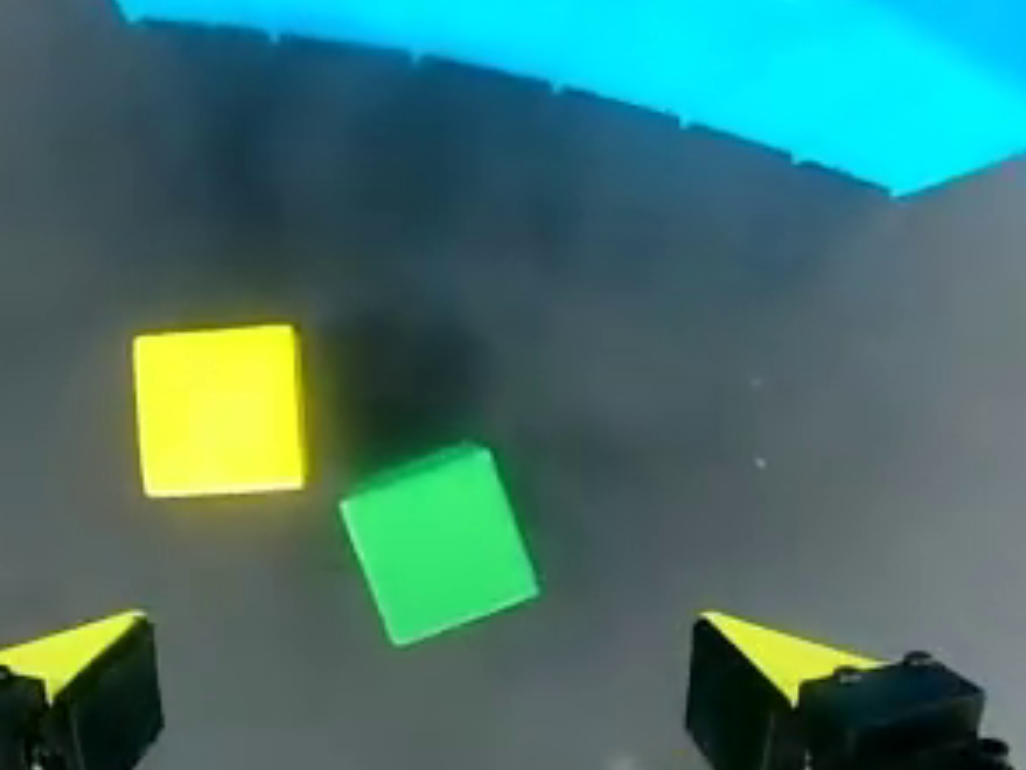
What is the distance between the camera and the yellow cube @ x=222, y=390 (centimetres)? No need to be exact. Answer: 13 cm
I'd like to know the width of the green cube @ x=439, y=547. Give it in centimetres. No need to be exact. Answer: 3 cm
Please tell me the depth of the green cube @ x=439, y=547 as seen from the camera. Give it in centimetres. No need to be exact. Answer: 13 cm
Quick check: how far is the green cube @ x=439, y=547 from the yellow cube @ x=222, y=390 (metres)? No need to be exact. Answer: 0.05 m
